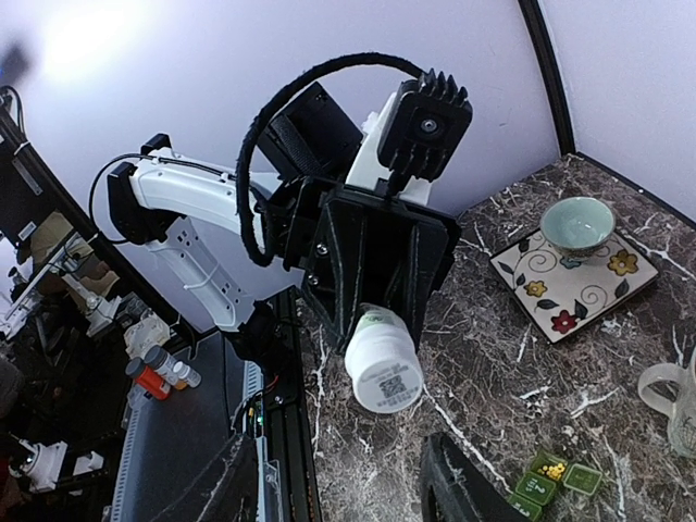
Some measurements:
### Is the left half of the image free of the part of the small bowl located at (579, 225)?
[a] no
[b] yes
[b] yes

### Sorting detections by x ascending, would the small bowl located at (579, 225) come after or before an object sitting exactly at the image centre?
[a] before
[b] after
[b] after

